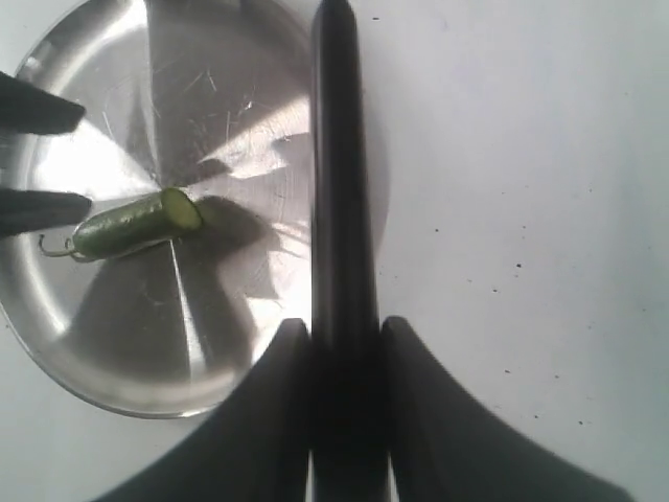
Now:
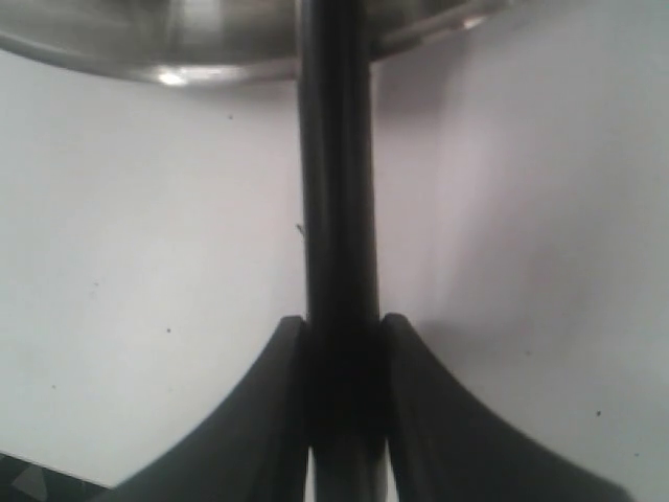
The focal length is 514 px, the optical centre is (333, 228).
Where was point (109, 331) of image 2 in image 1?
out of view
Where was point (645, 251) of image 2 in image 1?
out of view
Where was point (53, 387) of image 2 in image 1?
out of view
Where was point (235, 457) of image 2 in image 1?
on the gripper
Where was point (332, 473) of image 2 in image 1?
moved
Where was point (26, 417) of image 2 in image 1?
out of view
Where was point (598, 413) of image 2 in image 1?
out of view
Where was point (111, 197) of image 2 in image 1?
[115, 477]
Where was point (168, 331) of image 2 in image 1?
out of view
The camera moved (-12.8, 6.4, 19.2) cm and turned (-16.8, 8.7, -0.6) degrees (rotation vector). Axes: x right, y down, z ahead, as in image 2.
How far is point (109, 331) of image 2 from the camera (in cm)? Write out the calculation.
In image 1: out of view, so can't triangulate
Estimated depth ~ 14.7 cm
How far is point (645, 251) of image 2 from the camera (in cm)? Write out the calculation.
In image 1: out of view, so can't triangulate
Estimated depth ~ 11.8 cm
